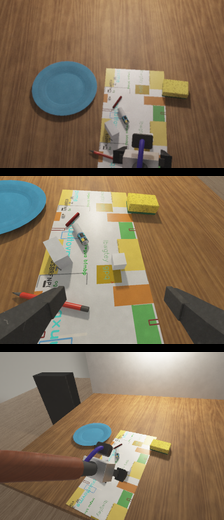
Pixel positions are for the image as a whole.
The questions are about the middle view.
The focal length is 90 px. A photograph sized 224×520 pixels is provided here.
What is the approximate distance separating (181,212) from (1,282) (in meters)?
0.541

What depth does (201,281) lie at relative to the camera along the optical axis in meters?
0.224

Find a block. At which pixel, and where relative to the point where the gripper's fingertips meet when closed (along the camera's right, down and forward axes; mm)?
[58,252], offset (-109, -49, 87)

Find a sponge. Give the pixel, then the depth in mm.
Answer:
(141, 204), 290 mm

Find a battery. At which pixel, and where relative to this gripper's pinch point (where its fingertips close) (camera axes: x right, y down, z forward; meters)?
(79, 234), offset (-0.081, -0.098, 0.134)

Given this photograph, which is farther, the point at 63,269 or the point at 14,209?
the point at 14,209

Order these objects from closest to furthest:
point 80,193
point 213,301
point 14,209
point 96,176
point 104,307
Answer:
point 104,307 → point 213,301 → point 14,209 → point 80,193 → point 96,176

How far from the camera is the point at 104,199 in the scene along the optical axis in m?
0.334

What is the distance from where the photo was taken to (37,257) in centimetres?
21.6

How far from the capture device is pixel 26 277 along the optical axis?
195mm

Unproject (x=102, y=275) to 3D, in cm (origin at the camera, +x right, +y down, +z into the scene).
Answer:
(-2.1, 3.3, 20.9)

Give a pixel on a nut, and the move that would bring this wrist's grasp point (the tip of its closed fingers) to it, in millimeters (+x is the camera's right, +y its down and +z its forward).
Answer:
(63, 215), offset (-144, -164, 176)

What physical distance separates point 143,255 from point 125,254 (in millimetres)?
48

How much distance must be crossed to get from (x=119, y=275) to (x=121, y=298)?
50mm

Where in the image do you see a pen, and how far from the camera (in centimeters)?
(65, 305), 16.9 centimeters

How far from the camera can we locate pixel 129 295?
0.638ft

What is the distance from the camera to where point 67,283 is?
0.195 m

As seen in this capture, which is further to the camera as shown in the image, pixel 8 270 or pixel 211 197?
pixel 211 197

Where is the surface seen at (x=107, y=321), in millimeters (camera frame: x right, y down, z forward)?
(-9, 111, 171)

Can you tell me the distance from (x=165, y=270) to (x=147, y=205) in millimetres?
202

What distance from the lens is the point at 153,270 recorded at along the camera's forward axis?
227 millimetres

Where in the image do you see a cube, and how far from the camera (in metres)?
(118,261), 0.197 metres

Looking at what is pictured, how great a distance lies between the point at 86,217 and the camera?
28.7 centimetres
